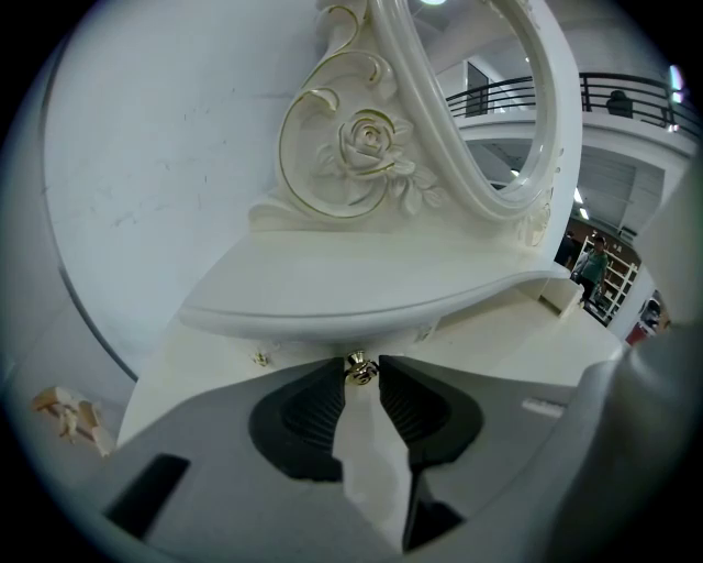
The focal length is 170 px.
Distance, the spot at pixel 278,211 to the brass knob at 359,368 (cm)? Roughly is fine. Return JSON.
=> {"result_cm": 17}
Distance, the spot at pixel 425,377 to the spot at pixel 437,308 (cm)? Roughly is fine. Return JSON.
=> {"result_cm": 4}
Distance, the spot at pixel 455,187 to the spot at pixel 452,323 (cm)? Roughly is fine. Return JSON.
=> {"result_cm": 20}
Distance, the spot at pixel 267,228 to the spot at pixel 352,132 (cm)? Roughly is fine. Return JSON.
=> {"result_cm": 13}
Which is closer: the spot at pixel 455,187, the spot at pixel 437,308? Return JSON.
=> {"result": "spot at pixel 437,308"}
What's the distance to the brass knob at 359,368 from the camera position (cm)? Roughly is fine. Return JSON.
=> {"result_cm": 10}
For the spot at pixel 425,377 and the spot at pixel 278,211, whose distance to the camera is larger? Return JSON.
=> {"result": "spot at pixel 278,211"}
